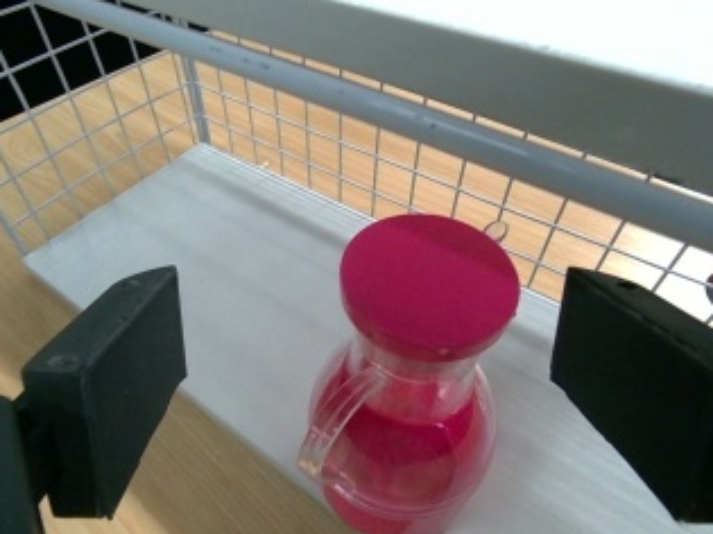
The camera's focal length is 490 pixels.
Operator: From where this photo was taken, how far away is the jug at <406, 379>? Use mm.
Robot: about 123 millimeters
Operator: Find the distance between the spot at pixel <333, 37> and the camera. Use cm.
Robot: about 7.0 centimeters
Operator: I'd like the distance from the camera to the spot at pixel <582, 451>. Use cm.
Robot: about 21.3 centimeters
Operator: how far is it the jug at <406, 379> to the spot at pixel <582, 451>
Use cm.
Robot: about 13.3 centimeters
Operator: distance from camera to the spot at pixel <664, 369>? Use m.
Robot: about 0.075 meters
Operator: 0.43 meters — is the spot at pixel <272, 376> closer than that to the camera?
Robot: yes
